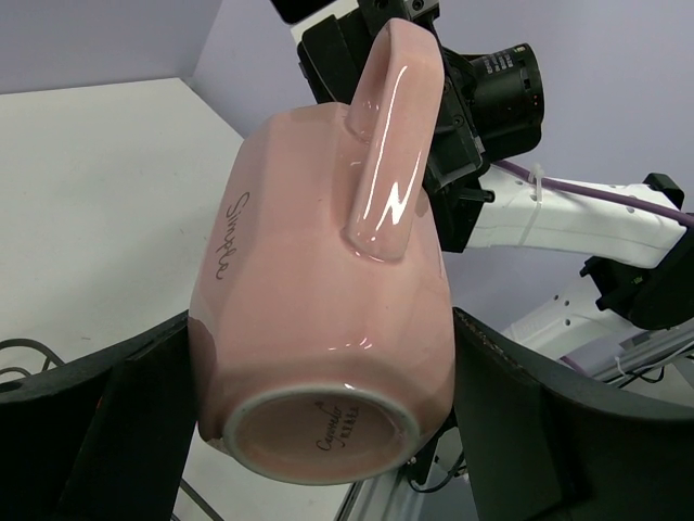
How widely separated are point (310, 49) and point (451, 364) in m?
0.17

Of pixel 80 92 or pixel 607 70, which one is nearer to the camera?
pixel 607 70

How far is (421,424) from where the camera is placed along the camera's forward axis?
0.10 meters

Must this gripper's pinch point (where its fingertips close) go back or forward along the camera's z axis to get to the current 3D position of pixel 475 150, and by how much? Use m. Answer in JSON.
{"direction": "forward", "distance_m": 0.070}

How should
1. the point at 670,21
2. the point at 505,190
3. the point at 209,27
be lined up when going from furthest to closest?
the point at 209,27 > the point at 670,21 > the point at 505,190

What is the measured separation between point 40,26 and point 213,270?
656 mm

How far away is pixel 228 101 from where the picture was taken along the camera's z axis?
888 mm

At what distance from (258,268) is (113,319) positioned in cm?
45.5

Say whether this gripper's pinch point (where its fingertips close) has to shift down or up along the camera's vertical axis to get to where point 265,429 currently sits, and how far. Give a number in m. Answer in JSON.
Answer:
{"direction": "down", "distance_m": 0.023}

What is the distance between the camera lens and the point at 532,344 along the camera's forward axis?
1.621 feet

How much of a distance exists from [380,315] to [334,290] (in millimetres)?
12

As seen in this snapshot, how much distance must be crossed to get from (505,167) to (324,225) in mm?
304

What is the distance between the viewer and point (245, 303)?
9.7 cm

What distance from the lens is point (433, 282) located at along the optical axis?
111mm

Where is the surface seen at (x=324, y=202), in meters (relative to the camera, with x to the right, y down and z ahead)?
(-0.005, -0.015, 0.108)

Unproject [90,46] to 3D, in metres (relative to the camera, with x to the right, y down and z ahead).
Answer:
(-0.387, -0.329, 0.637)

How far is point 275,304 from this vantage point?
0.10 m

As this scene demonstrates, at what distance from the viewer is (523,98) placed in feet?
0.90

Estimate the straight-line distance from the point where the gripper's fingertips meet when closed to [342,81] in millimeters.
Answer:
120

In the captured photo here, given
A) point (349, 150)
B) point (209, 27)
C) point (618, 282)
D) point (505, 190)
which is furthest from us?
point (209, 27)

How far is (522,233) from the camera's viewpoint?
361 millimetres

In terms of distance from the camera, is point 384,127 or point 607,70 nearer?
point 384,127

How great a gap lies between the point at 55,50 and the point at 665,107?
0.87 metres

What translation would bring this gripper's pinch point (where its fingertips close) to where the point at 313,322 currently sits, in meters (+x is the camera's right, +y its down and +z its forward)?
(-0.001, -0.005, -0.058)

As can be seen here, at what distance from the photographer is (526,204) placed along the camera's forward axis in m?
0.34

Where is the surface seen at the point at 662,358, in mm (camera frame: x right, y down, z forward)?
(542, 163, 718)

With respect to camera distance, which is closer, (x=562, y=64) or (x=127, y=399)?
(x=127, y=399)
